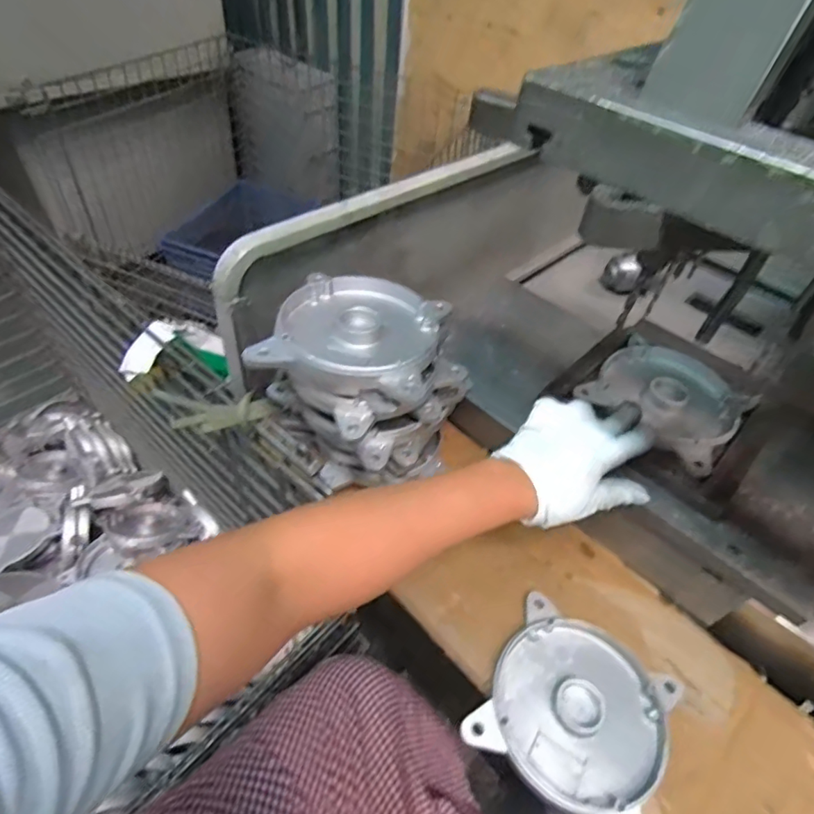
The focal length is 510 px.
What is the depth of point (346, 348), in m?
0.44
